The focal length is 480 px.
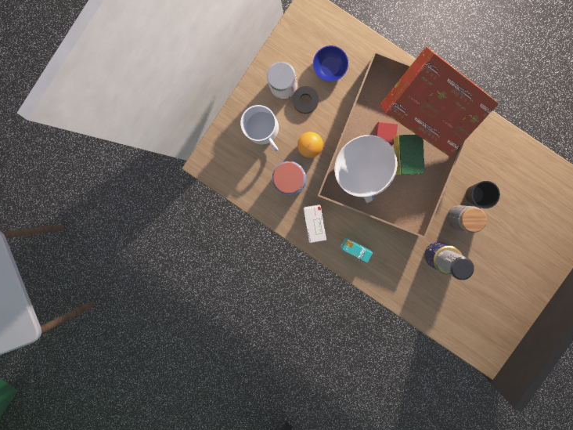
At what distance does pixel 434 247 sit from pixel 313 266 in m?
0.963

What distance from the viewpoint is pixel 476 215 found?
3.892ft

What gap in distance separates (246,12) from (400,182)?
25.62 inches

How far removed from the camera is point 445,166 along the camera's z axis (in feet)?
4.299

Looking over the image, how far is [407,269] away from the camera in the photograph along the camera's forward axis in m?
1.332

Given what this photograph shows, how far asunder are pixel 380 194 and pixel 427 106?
279mm

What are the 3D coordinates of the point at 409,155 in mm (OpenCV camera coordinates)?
(314, -152, 1231)

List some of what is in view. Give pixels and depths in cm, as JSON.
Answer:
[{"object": "sponge", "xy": [409, 154], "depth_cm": 123.2}, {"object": "box", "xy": [356, 250], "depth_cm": 125.2}, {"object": "bowl", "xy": [365, 166], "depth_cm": 130.1}]

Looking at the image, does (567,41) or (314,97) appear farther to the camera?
(567,41)

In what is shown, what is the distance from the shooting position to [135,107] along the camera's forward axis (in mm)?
1116

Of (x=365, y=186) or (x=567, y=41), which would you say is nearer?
(x=365, y=186)

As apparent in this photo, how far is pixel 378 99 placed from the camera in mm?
1312

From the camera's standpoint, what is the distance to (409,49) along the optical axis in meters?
2.114

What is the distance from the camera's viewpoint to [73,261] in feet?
7.356

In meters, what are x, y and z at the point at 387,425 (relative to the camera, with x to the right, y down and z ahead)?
(0.456, 0.953, 2.197)

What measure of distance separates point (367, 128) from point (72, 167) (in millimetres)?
1498

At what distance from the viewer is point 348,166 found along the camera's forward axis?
130.7 cm
